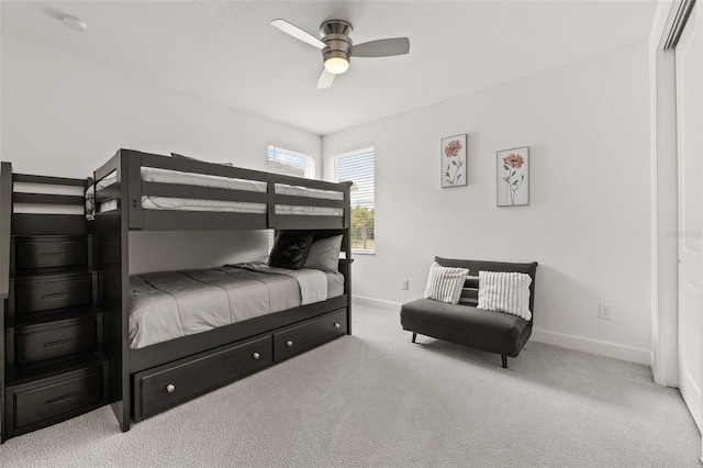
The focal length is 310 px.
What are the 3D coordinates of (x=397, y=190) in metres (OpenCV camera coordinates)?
(0.59, -0.57, 4.08)

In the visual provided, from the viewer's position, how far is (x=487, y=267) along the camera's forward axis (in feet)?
10.3

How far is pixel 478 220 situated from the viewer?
3381 millimetres

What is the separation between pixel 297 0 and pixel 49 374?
106 inches

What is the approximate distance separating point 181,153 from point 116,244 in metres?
1.82

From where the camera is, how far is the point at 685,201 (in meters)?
1.92

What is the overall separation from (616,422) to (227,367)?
242 cm

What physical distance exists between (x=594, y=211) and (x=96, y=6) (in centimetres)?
407

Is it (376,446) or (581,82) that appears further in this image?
(581,82)

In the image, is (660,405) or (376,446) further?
(660,405)

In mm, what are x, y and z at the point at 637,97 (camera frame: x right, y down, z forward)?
(2310, -1104, 2525)

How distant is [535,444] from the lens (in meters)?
1.59

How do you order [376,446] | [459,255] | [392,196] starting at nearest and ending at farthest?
1. [376,446]
2. [459,255]
3. [392,196]

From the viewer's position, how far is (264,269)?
3172 mm

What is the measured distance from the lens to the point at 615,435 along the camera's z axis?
165 centimetres

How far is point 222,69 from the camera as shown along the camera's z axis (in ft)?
9.45

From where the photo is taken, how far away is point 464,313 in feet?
8.66

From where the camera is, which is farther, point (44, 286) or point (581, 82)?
point (581, 82)

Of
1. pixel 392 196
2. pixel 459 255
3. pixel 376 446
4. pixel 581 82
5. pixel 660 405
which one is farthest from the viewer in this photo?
pixel 392 196

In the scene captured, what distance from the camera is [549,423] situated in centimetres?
176

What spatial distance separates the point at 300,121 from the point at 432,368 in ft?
11.3

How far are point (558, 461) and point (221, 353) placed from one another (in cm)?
203

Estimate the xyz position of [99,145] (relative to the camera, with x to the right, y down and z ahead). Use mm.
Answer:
(-2268, -796, 2814)
